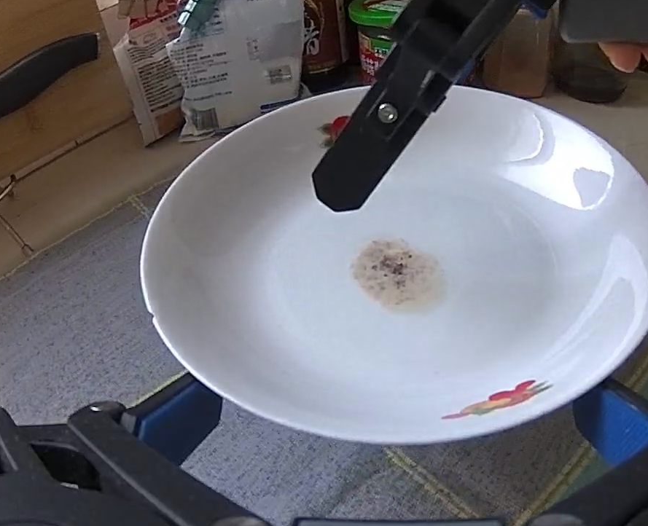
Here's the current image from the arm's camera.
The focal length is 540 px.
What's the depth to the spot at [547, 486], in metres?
Roughly 0.185 m from the viewpoint.
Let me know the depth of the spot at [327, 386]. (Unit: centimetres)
The camera is 14.6 cm from the spot at [327, 386].
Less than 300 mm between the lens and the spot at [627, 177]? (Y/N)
Y
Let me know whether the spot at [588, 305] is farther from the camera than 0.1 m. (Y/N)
Y
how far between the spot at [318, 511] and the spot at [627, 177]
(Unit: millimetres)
They're about 165 mm apart.
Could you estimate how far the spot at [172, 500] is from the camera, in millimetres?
69 mm or so.
